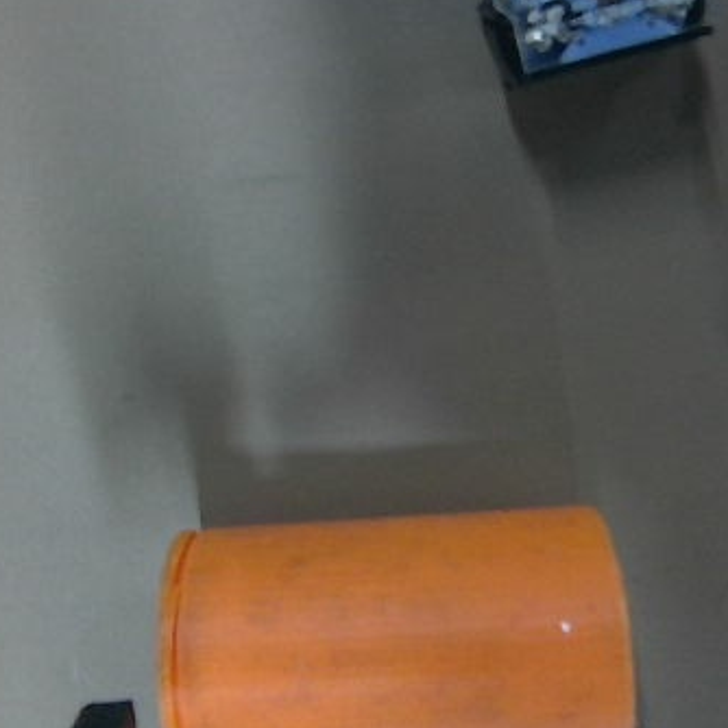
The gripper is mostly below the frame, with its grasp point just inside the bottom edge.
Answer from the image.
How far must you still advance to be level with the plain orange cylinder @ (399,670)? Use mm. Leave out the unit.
9
